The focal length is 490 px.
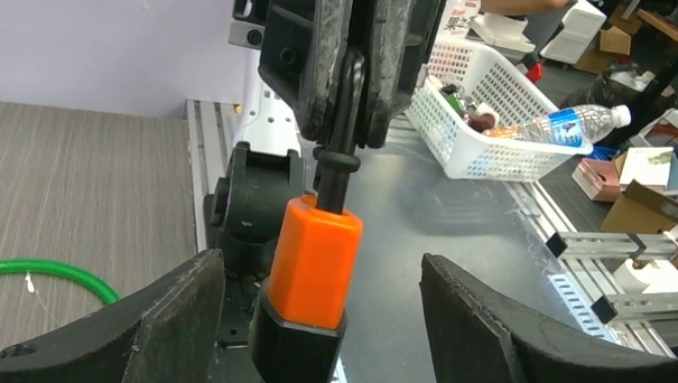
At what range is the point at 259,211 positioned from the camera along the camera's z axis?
415mm

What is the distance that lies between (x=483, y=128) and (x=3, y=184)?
68.9cm

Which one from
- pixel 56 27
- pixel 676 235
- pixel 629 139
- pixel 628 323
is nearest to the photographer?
pixel 56 27

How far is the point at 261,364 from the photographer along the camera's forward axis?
112 millimetres

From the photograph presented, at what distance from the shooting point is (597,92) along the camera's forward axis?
296.1cm

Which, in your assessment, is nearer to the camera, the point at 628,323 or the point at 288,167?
the point at 288,167

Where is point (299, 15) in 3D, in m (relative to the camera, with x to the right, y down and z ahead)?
(-0.013, -0.059, 0.162)

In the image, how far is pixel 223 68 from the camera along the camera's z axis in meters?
0.692

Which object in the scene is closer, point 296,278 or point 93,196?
point 296,278

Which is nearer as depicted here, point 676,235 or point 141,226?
point 141,226

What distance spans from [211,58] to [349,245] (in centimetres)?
62.6

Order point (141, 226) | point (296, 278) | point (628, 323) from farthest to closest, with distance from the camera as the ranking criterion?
point (628, 323) > point (141, 226) > point (296, 278)

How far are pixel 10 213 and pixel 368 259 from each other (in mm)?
389

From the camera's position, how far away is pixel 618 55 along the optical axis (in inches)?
170.35

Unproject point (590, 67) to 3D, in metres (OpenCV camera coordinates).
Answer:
(2.221, -1.094, 4.328)

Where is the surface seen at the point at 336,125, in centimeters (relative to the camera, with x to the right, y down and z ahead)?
(-0.1, -1.5, 11.4)

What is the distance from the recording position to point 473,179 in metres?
0.800

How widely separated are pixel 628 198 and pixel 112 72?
230.6 centimetres

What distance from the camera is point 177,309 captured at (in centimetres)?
10.4

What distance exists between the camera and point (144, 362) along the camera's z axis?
8.5 cm

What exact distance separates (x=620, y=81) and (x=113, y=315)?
3308mm

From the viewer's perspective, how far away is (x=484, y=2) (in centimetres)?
121.8

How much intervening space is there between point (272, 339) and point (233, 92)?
2.139ft
